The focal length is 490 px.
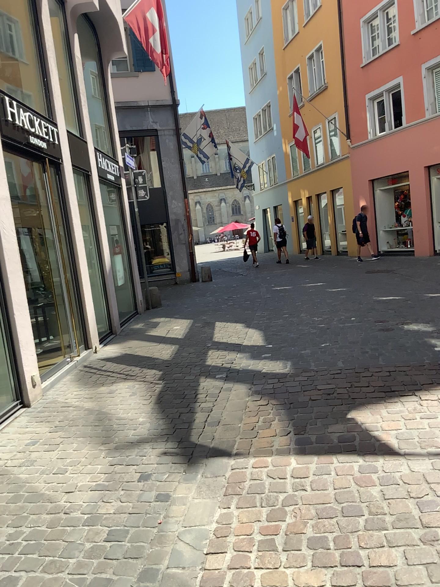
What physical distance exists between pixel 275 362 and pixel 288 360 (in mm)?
135

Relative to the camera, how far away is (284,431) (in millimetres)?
3117

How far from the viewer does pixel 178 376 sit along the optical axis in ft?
15.2

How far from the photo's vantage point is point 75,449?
3.20 m

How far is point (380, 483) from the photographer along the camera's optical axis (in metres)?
2.36

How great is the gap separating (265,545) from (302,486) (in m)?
0.47

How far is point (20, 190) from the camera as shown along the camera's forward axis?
4.81m

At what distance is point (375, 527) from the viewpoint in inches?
80.5

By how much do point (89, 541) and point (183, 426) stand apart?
1286 mm

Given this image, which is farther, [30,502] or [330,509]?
[30,502]

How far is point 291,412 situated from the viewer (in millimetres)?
3402

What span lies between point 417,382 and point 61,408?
9.27 ft

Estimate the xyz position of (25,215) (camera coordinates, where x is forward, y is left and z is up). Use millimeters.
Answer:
(4844, 1936, 754)

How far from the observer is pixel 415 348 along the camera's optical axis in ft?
14.6

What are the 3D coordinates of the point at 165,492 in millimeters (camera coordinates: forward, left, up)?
(2566, 293, -1054)

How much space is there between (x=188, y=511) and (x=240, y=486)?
315mm

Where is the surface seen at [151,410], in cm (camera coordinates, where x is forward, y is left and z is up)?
(382, 54, -93)

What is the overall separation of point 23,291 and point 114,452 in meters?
1.87

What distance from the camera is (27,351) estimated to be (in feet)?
14.0
